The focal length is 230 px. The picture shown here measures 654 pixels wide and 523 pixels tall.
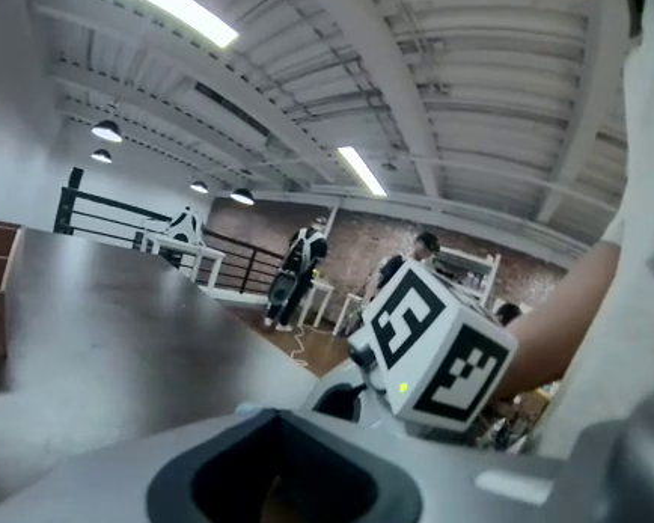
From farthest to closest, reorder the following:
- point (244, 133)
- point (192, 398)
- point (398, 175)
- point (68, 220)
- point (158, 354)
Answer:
1. point (398, 175)
2. point (244, 133)
3. point (68, 220)
4. point (158, 354)
5. point (192, 398)

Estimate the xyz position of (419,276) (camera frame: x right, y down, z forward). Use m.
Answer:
(0.060, 0.009, 0.149)

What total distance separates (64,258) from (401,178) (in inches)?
172.54

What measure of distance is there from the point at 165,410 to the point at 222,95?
3.349 metres

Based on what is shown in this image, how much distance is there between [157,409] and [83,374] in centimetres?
9.0

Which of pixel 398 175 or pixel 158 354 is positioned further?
pixel 398 175

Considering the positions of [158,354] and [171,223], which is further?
[171,223]

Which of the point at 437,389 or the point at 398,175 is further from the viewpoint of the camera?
the point at 398,175

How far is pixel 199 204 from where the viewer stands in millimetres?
5163

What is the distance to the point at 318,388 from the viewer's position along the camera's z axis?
198 mm

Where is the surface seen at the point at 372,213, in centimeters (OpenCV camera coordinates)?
(89.3, -93.4, 452.8)

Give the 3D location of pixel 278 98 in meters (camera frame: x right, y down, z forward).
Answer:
(-0.555, -2.245, 2.813)

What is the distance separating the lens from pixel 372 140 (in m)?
3.264

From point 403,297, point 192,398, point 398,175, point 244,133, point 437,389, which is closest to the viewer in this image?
point 437,389

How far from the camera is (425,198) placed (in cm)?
360.2

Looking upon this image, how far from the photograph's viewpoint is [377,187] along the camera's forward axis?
3.357 m

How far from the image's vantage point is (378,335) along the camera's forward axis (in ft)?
0.500

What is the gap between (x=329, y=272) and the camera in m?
4.663

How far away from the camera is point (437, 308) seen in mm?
122

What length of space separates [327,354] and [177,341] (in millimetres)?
2623

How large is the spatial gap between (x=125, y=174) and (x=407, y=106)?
5.907 meters

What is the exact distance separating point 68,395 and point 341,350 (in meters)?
3.185

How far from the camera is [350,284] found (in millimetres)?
4397
